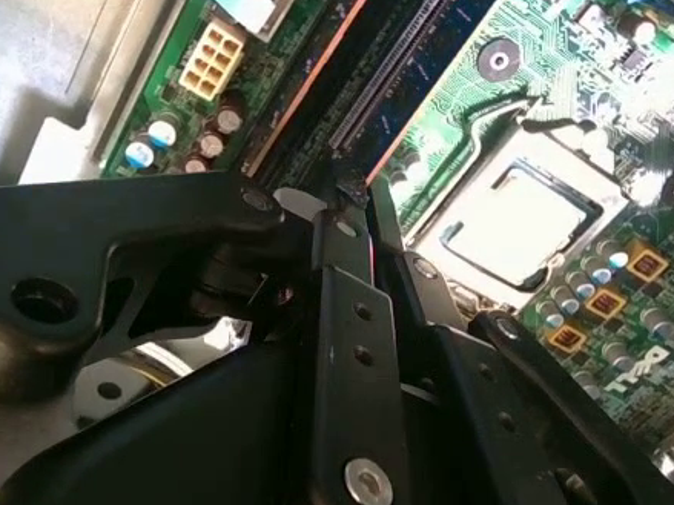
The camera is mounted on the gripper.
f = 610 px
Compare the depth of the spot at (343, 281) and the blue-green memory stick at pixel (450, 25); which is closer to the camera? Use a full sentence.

From the camera's viewpoint, the closer of the spot at (343, 281) and the blue-green memory stick at pixel (450, 25) is the spot at (343, 281).

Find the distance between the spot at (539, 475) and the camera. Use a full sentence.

The depth at the spot at (539, 475) is 7.7 centimeters.

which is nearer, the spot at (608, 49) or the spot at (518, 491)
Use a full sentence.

Of the spot at (608, 49) and the spot at (518, 491), the camera is closer to the spot at (518, 491).

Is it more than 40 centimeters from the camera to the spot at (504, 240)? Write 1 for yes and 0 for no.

0

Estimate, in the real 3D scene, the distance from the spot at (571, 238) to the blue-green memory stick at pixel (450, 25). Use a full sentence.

The direct distance between the spot at (571, 238) and the blue-green memory stick at pixel (450, 25) works out to 8.1 centimeters.

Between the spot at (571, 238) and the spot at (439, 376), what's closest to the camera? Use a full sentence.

Between the spot at (571, 238) and the spot at (439, 376), the one that comes first in depth is the spot at (439, 376).

